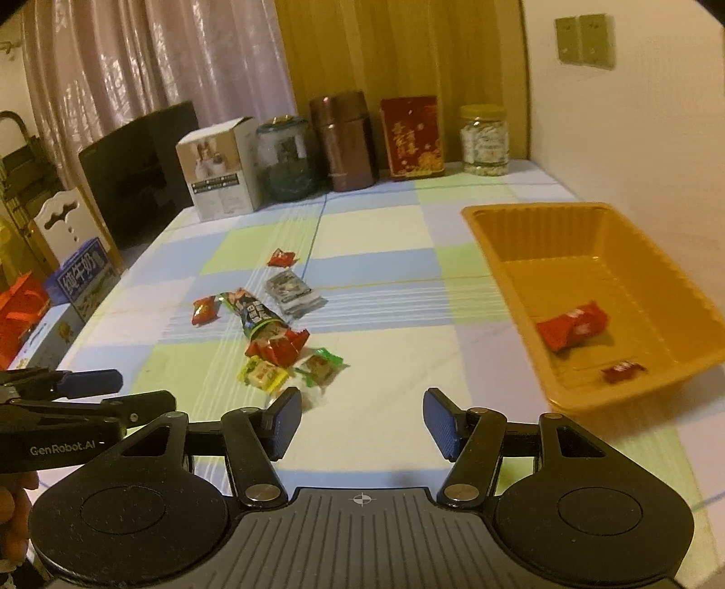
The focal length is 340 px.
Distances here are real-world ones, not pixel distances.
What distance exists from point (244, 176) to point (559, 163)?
611 mm

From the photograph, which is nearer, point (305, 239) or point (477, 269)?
point (477, 269)

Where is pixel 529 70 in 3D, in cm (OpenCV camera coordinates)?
(36.0, -51.9, 52.0)

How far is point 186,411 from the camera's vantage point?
28.4 centimetres

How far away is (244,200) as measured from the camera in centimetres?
61.4

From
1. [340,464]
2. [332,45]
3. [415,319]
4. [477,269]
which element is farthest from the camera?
[332,45]

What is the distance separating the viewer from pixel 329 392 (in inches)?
11.06

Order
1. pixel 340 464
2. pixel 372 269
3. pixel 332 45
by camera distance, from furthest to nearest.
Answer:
pixel 332 45
pixel 372 269
pixel 340 464

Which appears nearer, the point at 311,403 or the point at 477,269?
the point at 311,403

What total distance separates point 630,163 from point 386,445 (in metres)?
0.472

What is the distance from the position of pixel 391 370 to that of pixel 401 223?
0.280 meters

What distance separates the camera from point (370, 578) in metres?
0.038

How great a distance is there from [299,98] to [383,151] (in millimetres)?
213

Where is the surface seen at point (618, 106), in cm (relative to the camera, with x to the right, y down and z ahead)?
(35.9, -29.0, 30.2)

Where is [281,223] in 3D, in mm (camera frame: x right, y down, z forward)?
(-142, -158, 572)

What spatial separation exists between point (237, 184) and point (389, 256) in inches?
14.40

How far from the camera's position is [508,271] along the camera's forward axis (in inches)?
14.25

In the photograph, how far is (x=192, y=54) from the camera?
108.7 cm

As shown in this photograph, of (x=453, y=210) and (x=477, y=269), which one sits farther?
(x=453, y=210)

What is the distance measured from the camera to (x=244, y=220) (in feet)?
2.014

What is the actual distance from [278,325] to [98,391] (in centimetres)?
19.3

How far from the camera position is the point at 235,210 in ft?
2.064

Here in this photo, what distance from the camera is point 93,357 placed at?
0.366 m
